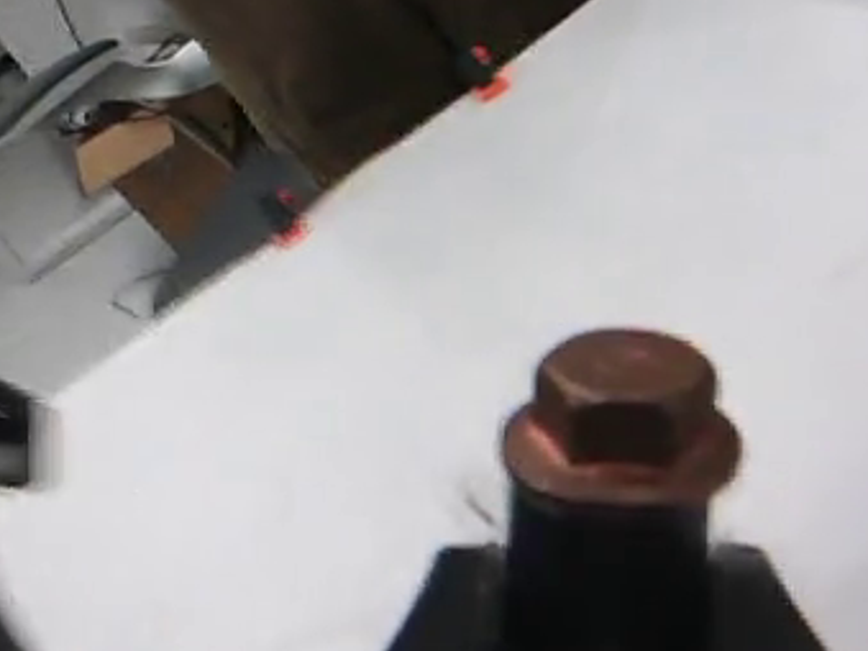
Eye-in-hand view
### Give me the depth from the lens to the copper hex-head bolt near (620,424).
10 cm

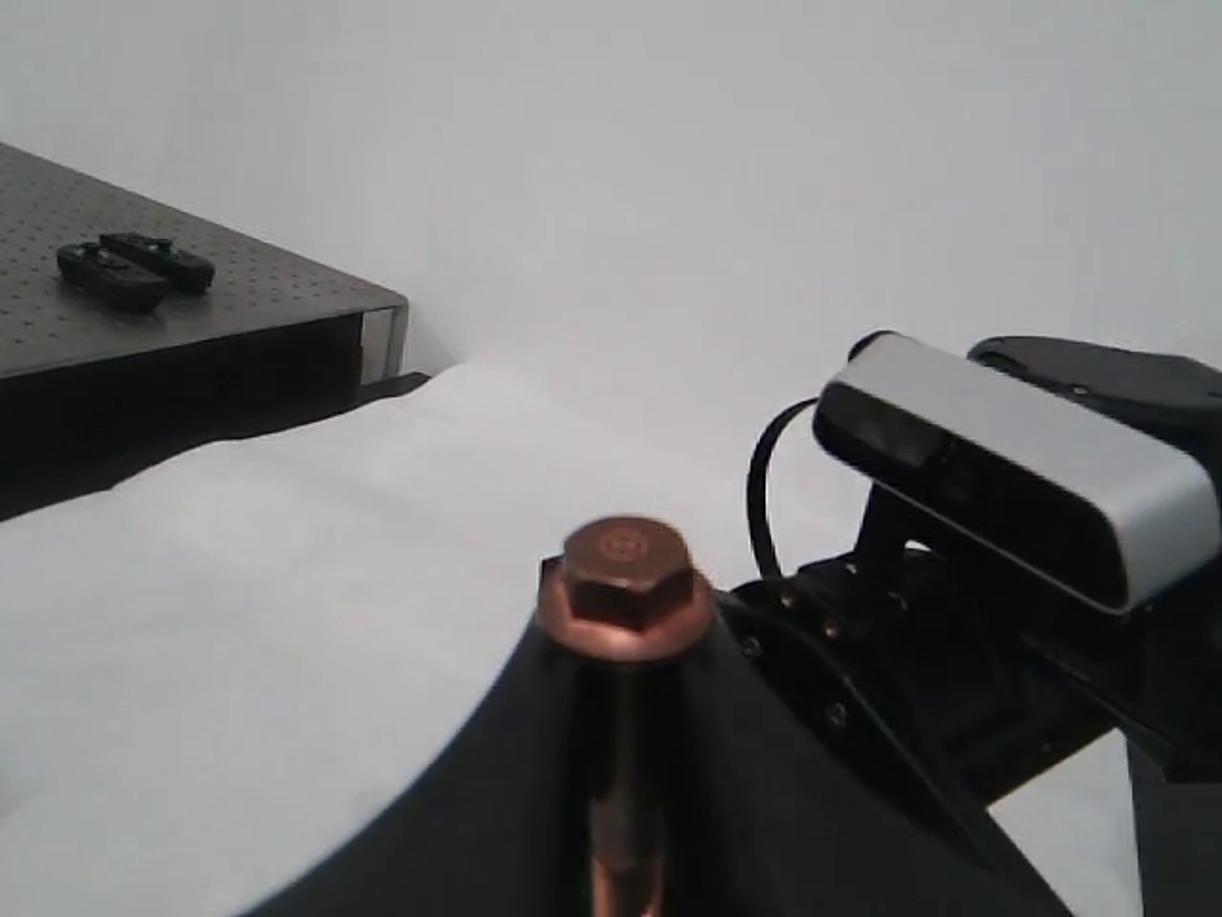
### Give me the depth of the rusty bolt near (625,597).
10 cm

